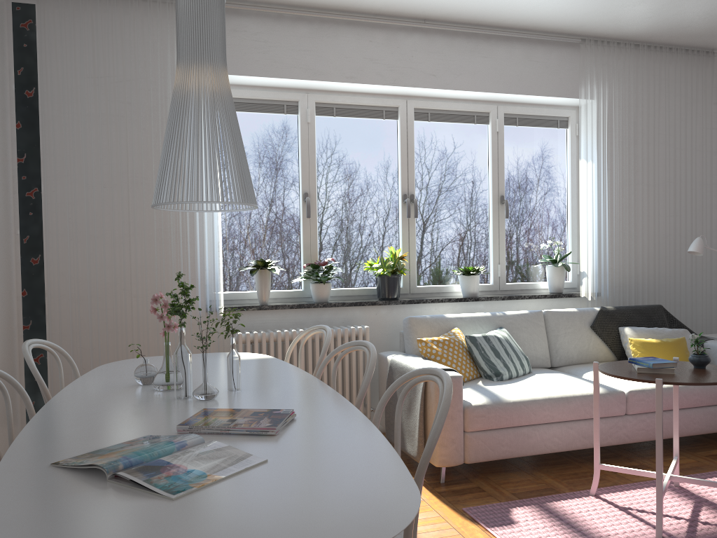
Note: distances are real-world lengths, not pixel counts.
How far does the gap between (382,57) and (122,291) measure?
2.36m

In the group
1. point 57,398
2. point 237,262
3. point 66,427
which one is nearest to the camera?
point 66,427

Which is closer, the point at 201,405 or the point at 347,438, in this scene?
the point at 347,438

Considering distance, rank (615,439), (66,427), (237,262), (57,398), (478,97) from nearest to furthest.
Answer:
1. (66,427)
2. (57,398)
3. (615,439)
4. (237,262)
5. (478,97)

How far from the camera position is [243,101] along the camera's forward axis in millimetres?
4310

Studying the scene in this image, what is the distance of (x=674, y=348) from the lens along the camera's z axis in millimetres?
4150

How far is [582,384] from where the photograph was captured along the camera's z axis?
3724mm

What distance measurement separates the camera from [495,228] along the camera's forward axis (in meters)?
4.88

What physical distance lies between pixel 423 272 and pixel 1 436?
2.94 m

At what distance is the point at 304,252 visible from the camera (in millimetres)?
4440

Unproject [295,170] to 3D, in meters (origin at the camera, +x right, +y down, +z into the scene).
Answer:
(-0.45, -0.78, 4.45)

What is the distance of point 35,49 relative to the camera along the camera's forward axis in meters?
3.73

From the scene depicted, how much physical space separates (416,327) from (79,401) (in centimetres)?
245

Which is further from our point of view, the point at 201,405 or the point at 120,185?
the point at 120,185

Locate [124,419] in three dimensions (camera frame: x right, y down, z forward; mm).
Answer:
(-671, 400, 1784)

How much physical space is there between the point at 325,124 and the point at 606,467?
9.51 feet

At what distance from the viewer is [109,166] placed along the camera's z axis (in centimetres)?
379

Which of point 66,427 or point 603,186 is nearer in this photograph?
point 66,427

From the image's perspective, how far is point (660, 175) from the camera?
196 inches

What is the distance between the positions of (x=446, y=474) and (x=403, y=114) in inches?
102

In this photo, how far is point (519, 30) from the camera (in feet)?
15.1

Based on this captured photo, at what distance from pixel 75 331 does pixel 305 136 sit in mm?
2001

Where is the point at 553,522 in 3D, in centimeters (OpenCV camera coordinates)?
(88, 110, 282)
